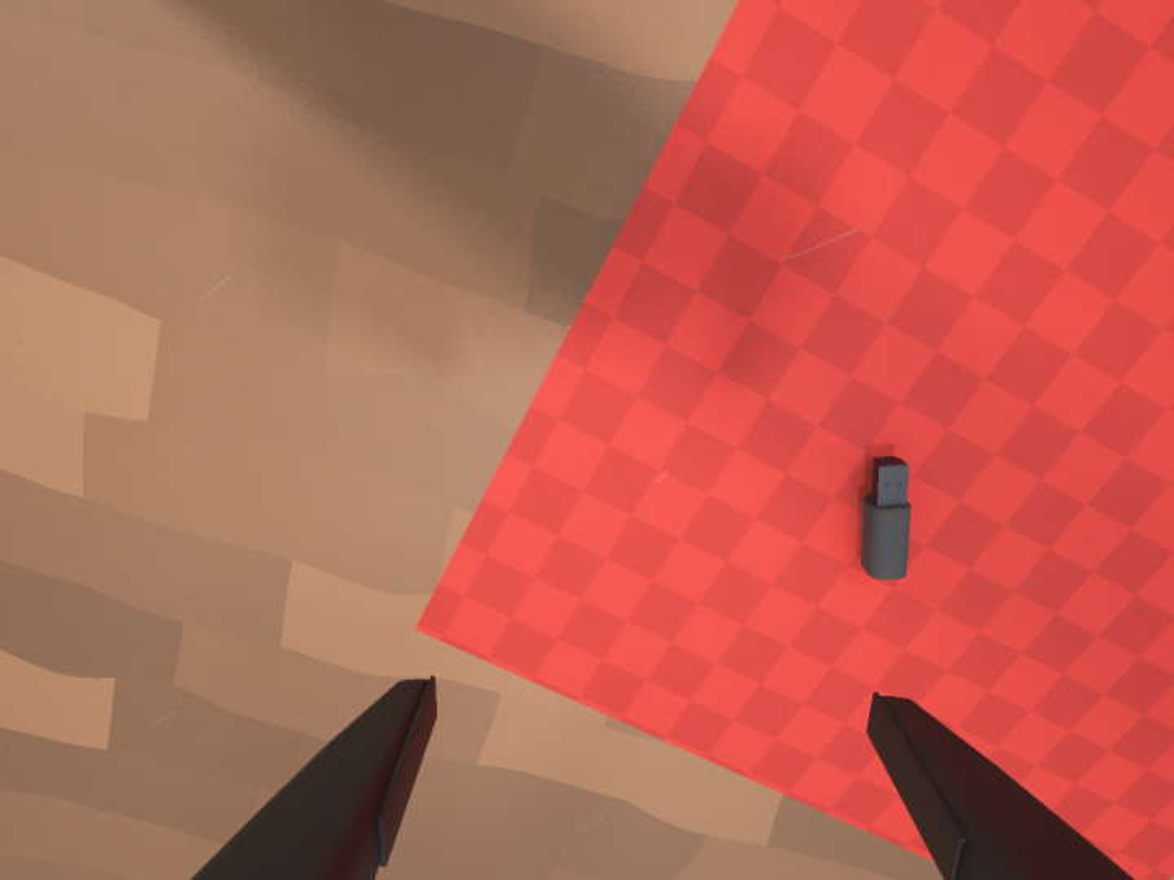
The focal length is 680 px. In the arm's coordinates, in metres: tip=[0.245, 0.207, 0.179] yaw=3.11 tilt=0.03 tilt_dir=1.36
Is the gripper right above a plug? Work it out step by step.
Plug: at (886, 520)
Going straight down, the gripper lands at: (629, 469)
Gap right in the image: about 0.071 m
Gap up in the image: about -0.008 m
Image right, in the arm's axes = (cos(yaw), sin(yaw)) = (cos(3.11), sin(3.11)) = (-1.000, 0.032)
Image up, in the arm's axes = (-sin(yaw), cos(yaw)) = (-0.032, -1.000)
Move = gap right * image right + gap up * image up = 0.071 * (-1.000, 0.032) + (-0.008) * (-0.032, -1.000) = (-0.071, 0.010) m
Target = tip + move = (0.245, 0.207) + (-0.071, 0.010) = (0.174, 0.217) m
Length of the move = sqrt((-0.071)^2 + 0.010^2) = 0.072 m
Lined up (within 0.02 m)? 0.072 >= 0.02, so no
